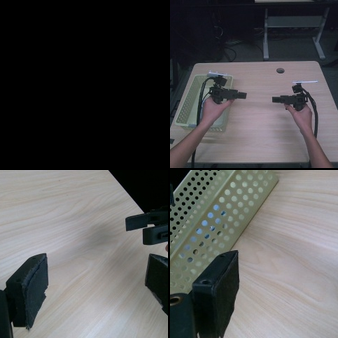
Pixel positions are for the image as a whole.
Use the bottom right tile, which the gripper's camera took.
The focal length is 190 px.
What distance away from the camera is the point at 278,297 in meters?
0.230

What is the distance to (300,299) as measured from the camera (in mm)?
209

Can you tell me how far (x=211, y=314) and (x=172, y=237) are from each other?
0.443 meters

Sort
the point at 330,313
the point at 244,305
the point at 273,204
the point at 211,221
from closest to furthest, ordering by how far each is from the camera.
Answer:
the point at 330,313
the point at 244,305
the point at 211,221
the point at 273,204

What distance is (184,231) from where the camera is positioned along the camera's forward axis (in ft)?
1.559

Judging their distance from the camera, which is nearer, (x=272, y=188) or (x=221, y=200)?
(x=221, y=200)

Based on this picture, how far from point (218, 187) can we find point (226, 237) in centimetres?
21.7

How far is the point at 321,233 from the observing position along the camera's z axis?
0.755ft

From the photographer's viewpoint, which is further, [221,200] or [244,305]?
[221,200]

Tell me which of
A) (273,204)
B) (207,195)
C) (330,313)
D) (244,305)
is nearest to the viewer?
(330,313)

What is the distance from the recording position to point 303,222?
25.8cm

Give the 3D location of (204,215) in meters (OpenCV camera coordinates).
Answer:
(-0.073, -0.058, 0.287)

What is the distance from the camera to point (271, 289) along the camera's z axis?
0.797 ft

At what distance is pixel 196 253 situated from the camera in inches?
12.07

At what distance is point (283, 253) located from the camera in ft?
0.845

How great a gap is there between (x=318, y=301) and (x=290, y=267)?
0.195 ft

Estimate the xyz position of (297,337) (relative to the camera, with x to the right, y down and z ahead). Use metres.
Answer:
(0.046, 0.088, 0.193)

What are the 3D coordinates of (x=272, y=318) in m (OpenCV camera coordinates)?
(0.023, 0.077, 0.223)

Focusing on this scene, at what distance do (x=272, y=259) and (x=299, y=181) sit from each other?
5.74 inches

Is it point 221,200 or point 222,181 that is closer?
point 221,200

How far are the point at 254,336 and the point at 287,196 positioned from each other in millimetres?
220

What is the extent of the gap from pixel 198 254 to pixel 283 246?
138mm

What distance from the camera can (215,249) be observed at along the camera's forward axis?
321mm
